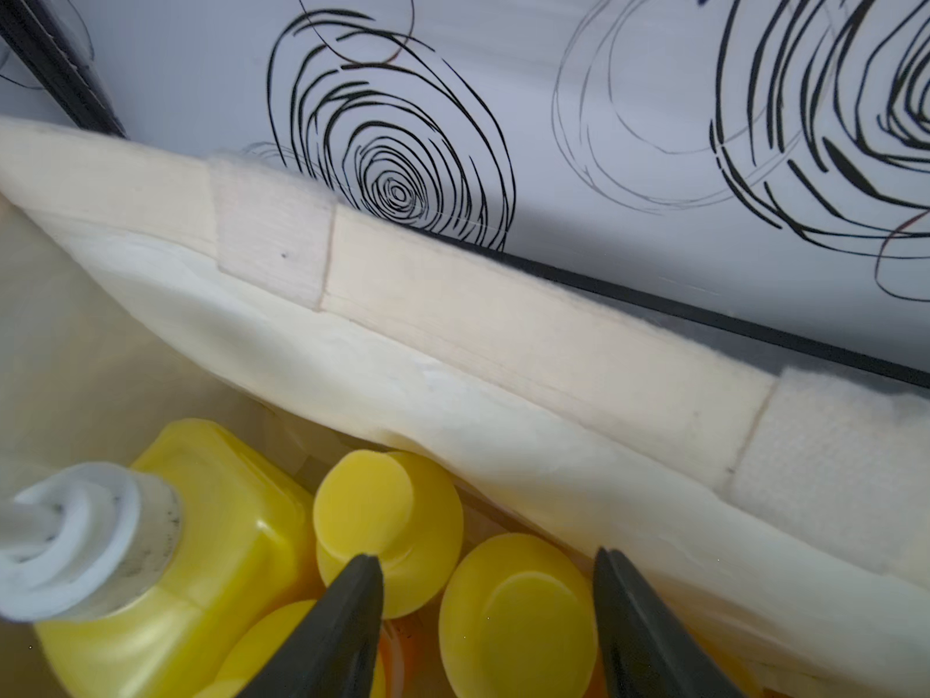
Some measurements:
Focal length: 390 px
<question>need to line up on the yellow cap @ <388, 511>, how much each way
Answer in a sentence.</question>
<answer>Go 2.8 cm to the left and 0.2 cm up.</answer>
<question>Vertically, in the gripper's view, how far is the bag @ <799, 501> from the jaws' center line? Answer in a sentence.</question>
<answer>The bag @ <799, 501> is 1.5 cm up.</answer>
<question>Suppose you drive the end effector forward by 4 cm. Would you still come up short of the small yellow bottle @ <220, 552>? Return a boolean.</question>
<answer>false</answer>
